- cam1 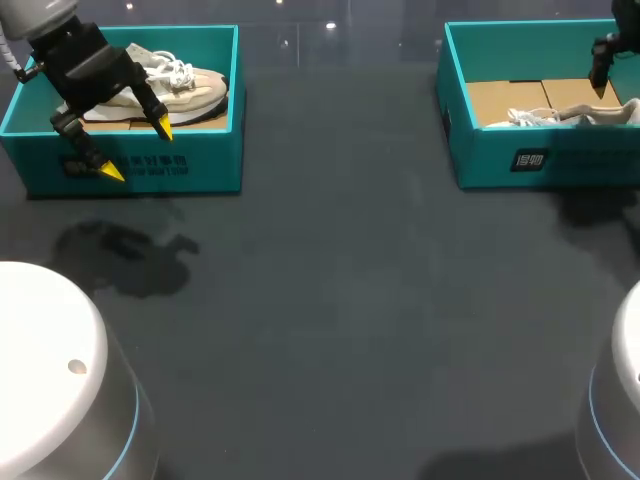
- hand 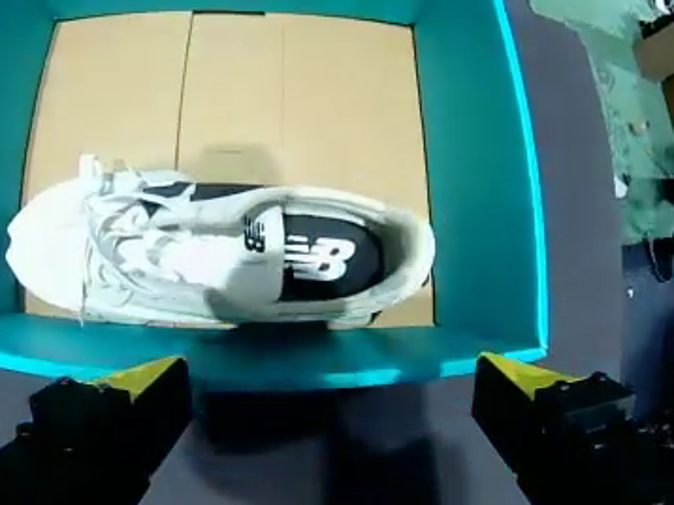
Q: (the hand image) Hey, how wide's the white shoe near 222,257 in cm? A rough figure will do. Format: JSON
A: {"estimate_cm": 8}
